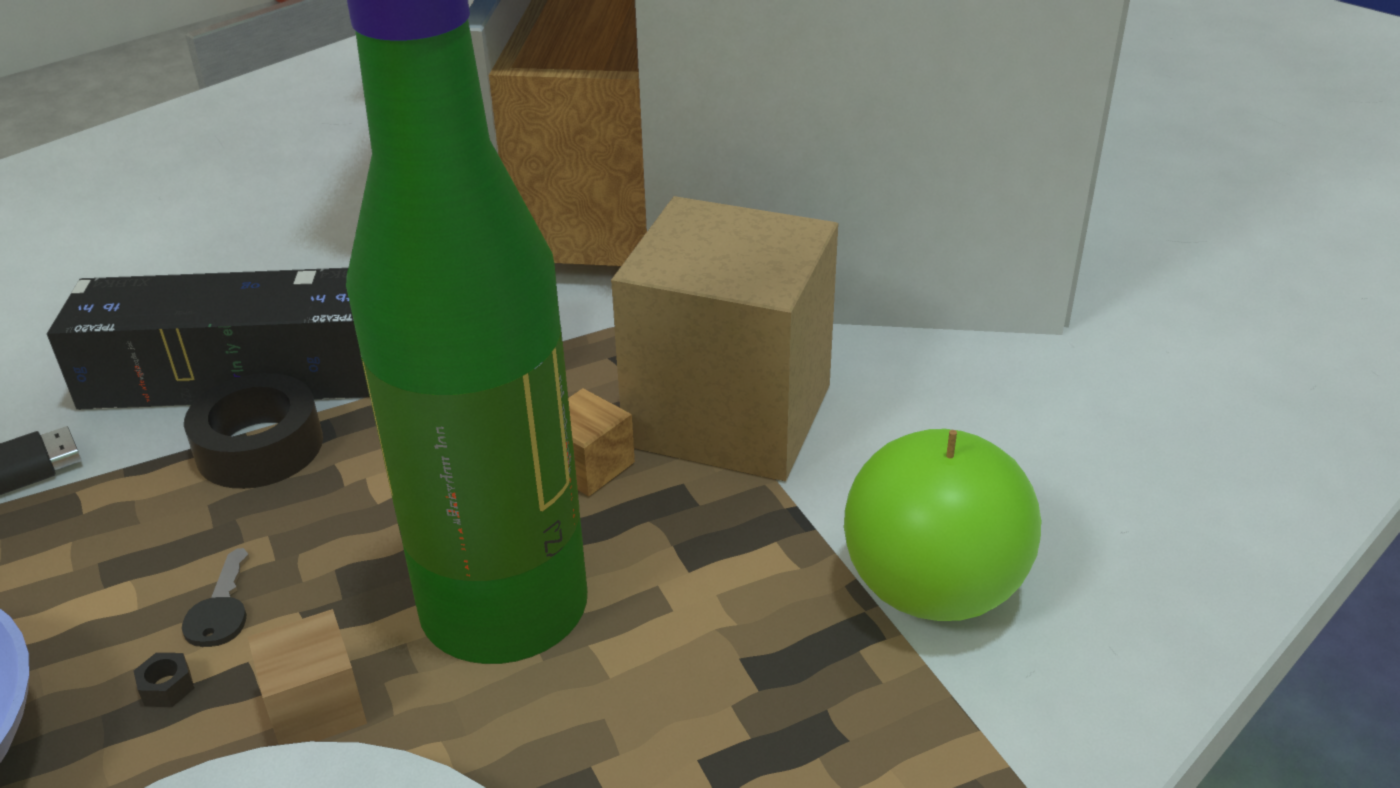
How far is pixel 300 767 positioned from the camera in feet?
1.292

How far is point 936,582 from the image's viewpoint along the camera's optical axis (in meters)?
0.420

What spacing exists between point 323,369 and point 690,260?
17.0 cm

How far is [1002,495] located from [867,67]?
0.193m

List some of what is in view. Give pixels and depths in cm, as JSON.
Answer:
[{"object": "bottle", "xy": [462, 348], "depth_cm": 36.3}]

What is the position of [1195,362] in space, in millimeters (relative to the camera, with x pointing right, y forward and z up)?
(215, 570, 14)

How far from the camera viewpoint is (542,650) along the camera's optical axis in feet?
1.462

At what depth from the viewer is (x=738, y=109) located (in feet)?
1.767

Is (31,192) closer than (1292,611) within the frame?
No

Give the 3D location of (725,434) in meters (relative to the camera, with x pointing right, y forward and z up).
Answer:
(0.010, 0.508, -0.016)

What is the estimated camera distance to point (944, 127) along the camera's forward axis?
53.3cm

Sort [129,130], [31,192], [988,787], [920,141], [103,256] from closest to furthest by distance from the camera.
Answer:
[988,787], [920,141], [103,256], [31,192], [129,130]

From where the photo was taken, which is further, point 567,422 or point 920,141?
point 920,141

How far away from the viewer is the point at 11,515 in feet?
1.659

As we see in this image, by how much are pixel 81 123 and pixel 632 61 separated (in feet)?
8.297

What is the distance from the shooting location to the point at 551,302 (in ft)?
1.249

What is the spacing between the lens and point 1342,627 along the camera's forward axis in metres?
1.681

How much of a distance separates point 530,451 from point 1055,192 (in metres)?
0.269
